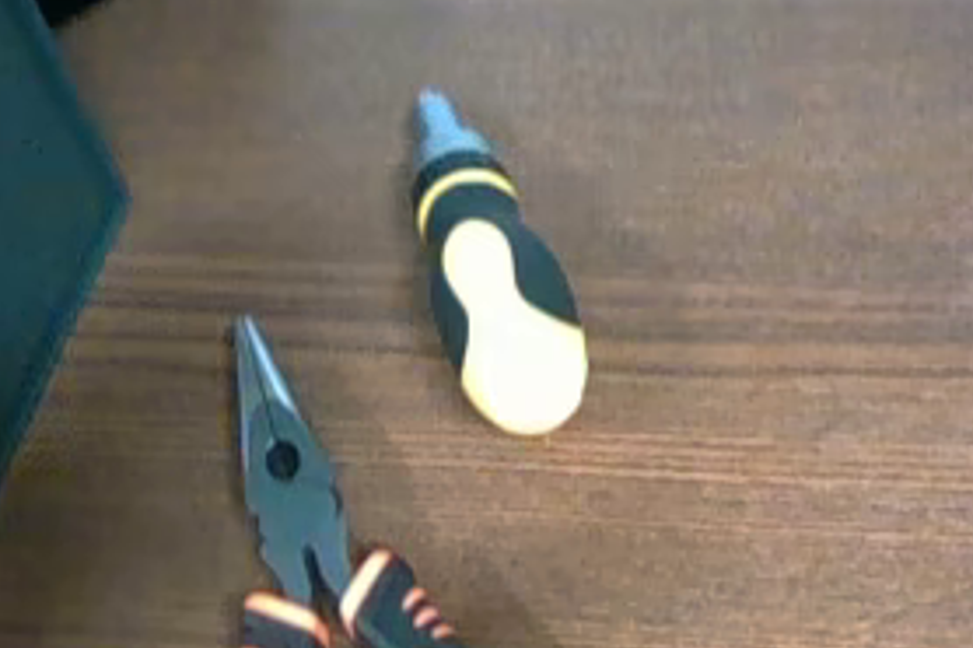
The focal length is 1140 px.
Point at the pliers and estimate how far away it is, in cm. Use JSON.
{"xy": [390, 614], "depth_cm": 21.3}
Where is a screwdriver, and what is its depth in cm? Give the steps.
Position in the image: (505, 313)
Opposite edges: (431, 290), (537, 237)
Apparent size = sqrt((537 - 431)^2 + (290 - 237)^2) = 119 px
True size: about 2.6 cm
Depth = focal length * true size / apparent size = 1140 * 2.6 / 119 = 24.9 cm
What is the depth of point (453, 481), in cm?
24.8
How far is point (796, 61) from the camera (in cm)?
31.1
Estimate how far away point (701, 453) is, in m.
0.246
